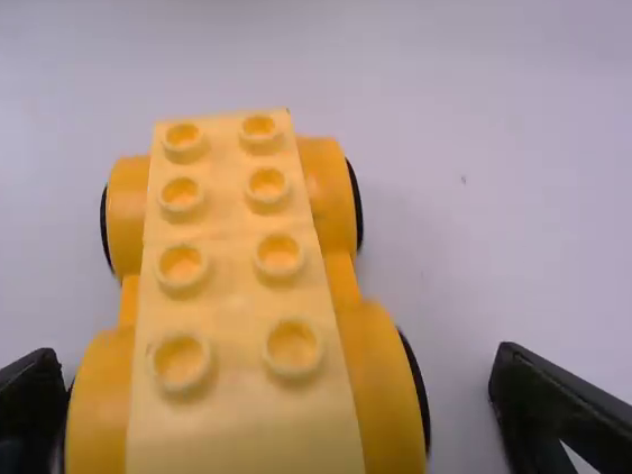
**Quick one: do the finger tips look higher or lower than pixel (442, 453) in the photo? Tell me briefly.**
In the photo, the finger tips appear higher than pixel (442, 453).

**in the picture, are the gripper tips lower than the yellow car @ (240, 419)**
No.

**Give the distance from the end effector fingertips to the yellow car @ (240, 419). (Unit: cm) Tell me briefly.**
Right now, the yellow car @ (240, 419) is 3.5 cm from the gripper tips.

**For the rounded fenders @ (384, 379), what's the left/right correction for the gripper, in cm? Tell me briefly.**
Relative to the jaws, the side-to-side position of the rounded fenders @ (384, 379) is 1.7 cm right.

